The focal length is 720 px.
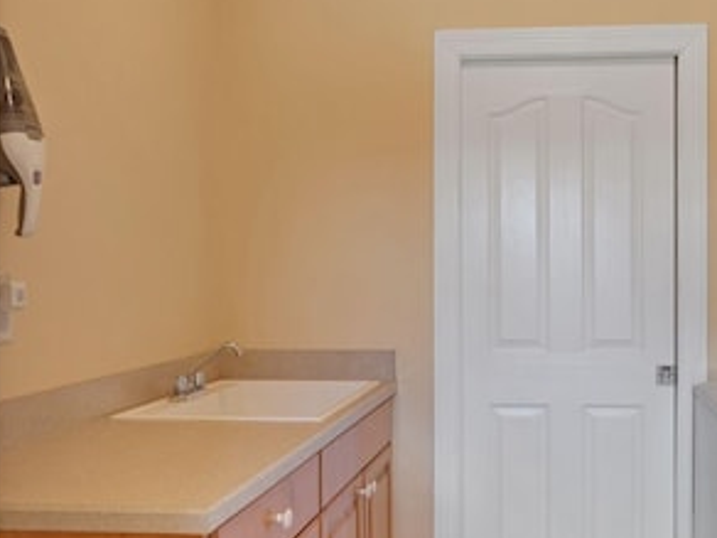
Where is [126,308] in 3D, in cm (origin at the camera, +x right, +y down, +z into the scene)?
(-60, 11, 212)

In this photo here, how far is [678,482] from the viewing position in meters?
2.22

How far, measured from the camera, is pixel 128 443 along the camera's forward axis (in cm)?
167

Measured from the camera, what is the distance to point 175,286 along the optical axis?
2.36 metres

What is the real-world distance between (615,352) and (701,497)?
21.0 inches

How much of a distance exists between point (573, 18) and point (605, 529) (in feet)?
5.68

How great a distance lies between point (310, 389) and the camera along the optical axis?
94.4 inches

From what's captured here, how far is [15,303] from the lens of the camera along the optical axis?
1682 millimetres

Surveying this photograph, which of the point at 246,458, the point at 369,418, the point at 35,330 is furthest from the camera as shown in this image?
the point at 369,418

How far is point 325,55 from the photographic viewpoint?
8.30 feet

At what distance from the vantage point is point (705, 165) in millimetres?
2171

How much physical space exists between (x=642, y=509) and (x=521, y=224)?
3.46 feet

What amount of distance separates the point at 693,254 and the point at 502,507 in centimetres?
108

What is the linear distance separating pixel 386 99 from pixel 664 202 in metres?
1.00

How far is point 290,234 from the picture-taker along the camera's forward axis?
257 centimetres

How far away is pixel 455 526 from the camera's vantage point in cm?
240

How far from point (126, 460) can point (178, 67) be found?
1.33 m

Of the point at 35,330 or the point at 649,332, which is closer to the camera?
the point at 35,330

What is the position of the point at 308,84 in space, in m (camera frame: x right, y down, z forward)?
(-0.15, -0.63, 2.55)

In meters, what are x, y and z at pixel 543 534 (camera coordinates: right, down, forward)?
(0.64, 0.91, 2.38)

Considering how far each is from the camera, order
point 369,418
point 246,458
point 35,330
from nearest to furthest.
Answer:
point 246,458 → point 35,330 → point 369,418

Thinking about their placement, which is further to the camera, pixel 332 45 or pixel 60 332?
pixel 332 45

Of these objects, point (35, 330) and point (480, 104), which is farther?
point (480, 104)
